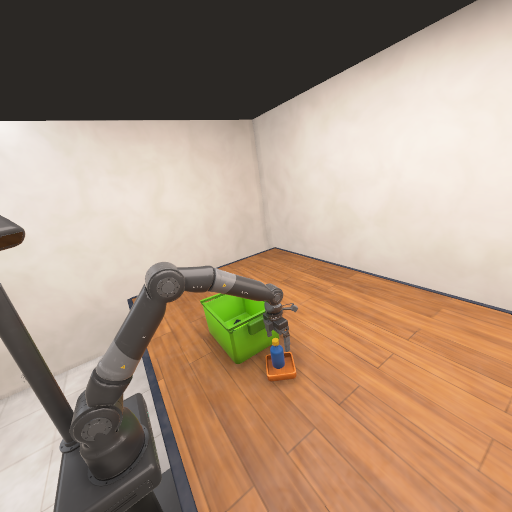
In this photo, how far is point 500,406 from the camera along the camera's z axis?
722mm

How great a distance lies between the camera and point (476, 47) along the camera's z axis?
1202 mm

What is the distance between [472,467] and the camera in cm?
59.6

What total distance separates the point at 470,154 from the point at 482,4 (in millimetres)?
705

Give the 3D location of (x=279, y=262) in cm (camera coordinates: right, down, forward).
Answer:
(22.2, 6.1, 215.2)

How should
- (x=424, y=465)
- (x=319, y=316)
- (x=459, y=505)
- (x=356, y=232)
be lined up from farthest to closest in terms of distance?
(x=356, y=232)
(x=319, y=316)
(x=424, y=465)
(x=459, y=505)

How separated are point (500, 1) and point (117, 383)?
89.26 inches

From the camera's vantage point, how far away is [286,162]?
8.530ft

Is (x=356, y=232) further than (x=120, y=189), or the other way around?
(x=120, y=189)

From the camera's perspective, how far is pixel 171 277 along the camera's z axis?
633 millimetres

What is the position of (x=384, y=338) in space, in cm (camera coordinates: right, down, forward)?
(59.9, 38.4, 106.3)

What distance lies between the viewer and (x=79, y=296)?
2.250 m

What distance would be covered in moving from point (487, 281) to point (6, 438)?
11.702ft

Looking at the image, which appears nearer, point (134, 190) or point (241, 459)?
point (241, 459)

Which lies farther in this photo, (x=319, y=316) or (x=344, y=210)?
(x=344, y=210)

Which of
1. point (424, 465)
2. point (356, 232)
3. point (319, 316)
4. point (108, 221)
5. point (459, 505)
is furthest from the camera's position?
point (108, 221)

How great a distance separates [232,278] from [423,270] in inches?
65.90

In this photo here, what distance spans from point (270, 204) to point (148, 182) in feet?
4.903

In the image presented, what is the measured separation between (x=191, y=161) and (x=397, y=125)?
78.13 inches

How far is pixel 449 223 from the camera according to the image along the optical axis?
1520mm

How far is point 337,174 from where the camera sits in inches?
82.88

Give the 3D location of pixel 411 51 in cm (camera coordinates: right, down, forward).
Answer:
(96.9, -127.4, 142.1)

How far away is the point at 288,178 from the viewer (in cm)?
265.0
